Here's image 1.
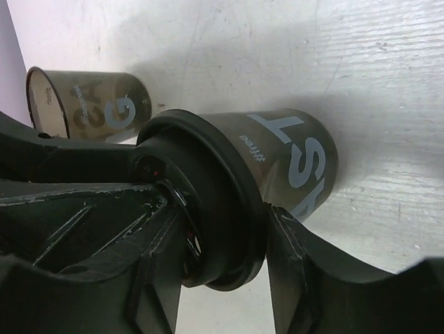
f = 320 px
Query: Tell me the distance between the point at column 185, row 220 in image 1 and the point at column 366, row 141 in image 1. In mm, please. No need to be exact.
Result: Approximately 118 millimetres
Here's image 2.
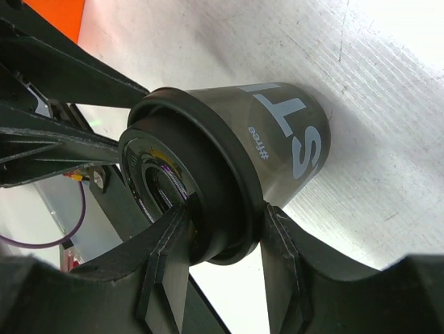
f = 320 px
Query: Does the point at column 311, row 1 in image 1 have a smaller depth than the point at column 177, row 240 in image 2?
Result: No
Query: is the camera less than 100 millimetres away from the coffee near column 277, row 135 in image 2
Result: No
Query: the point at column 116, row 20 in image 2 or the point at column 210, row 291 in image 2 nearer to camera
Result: The point at column 116, row 20 in image 2
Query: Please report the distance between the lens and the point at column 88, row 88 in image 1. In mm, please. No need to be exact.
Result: Approximately 267 millimetres
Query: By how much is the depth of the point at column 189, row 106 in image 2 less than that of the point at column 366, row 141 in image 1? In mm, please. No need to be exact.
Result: 53 millimetres
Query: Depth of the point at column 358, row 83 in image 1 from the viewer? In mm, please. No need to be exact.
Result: Approximately 175 millimetres
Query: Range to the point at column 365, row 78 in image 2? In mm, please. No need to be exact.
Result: Approximately 167 millimetres
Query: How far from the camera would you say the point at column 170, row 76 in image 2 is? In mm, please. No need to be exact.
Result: Approximately 291 millimetres
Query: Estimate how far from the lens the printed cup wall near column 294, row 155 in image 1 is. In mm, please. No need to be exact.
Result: Approximately 157 millimetres
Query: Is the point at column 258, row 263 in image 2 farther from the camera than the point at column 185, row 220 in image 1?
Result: Yes
